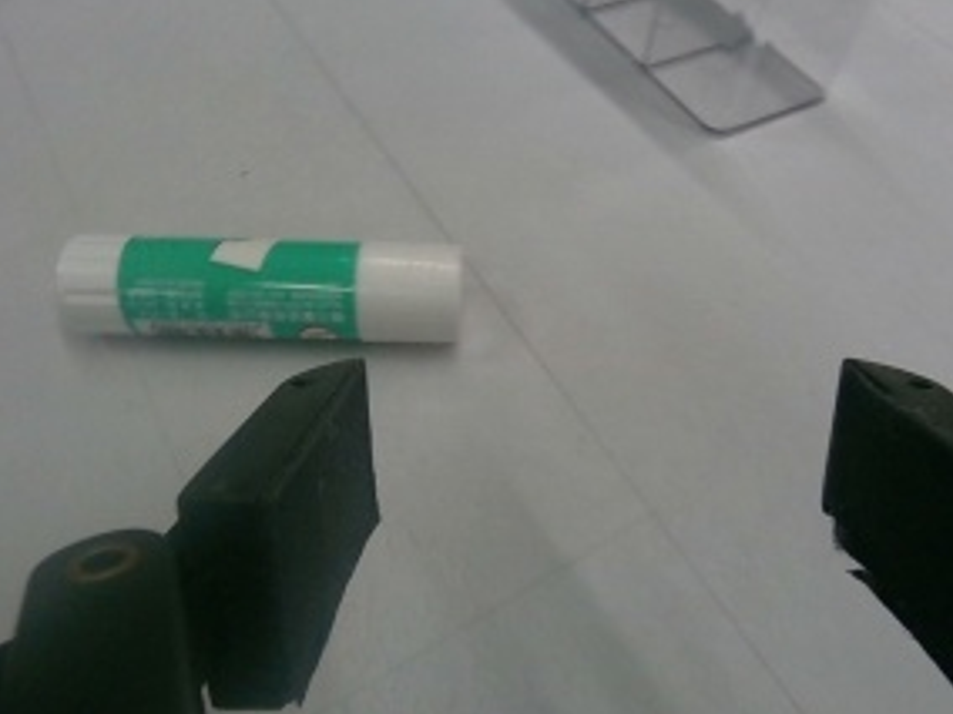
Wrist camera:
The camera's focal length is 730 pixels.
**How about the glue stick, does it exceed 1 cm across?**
yes

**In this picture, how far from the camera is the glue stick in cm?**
17.3 cm

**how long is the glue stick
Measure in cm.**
9.5 cm

